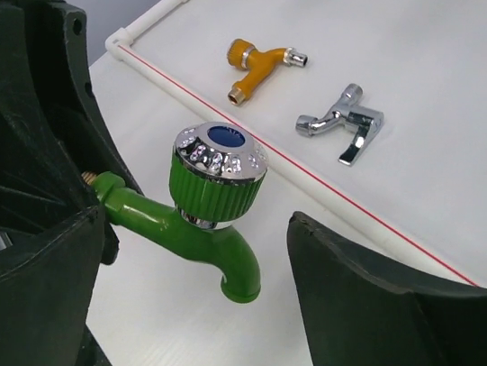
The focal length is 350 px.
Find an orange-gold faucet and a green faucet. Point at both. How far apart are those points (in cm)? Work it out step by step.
Orange-gold faucet: pixel (244, 55), depth ~ 48.2 cm
Green faucet: pixel (218, 162), depth ~ 13.0 cm
Gap across the image ~ 16.9 cm
Depth gap = 48.2 - 13.0 = 35.2 cm
Total distance = sqrt(gap across the image**2 + depth gap**2) = sqrt(16.9**2 + 35.2**2) = 39.0 cm
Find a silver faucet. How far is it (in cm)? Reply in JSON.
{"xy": [359, 118], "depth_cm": 37.3}
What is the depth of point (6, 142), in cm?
15.4
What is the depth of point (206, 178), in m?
0.13
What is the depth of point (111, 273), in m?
0.40
